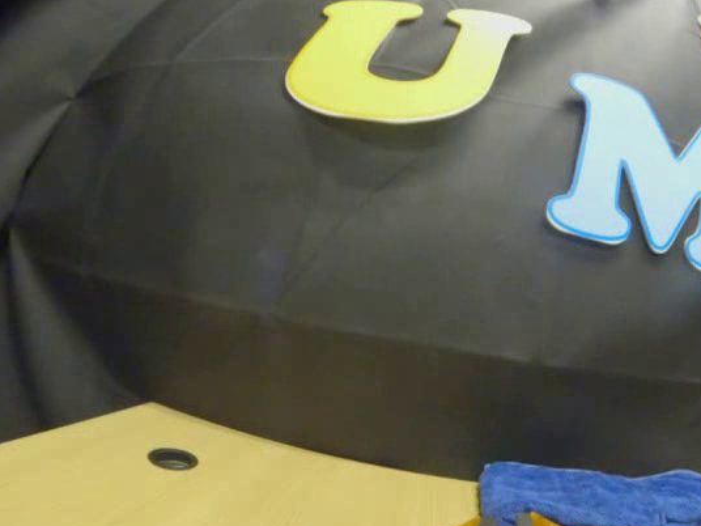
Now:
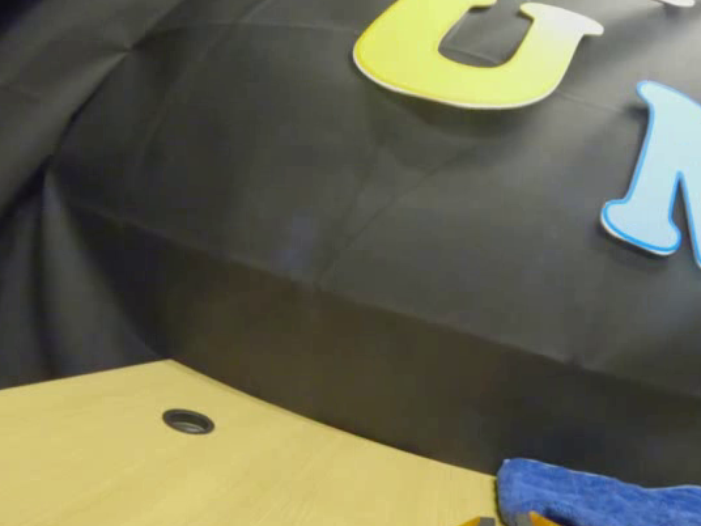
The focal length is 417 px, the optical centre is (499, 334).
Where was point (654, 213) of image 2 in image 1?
[601, 204]
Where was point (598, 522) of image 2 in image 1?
[580, 518]
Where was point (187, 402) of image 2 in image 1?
[170, 441]
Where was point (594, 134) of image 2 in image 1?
[532, 132]
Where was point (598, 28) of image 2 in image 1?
[526, 26]
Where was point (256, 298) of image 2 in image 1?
[223, 333]
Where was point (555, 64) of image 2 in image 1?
[485, 68]
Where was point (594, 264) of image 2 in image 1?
[546, 262]
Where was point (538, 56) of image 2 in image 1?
[467, 63]
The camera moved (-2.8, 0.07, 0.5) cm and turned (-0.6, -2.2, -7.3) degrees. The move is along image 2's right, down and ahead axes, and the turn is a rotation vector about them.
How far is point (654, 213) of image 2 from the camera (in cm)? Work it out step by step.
In image 1: (601, 204)
Lens distortion: too large to triangulate
Depth by eye ≈ 52.7 cm
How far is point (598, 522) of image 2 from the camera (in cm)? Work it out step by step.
In image 1: (580, 518)
Lens distortion: too large to triangulate
Depth by eye ≈ 37.5 cm
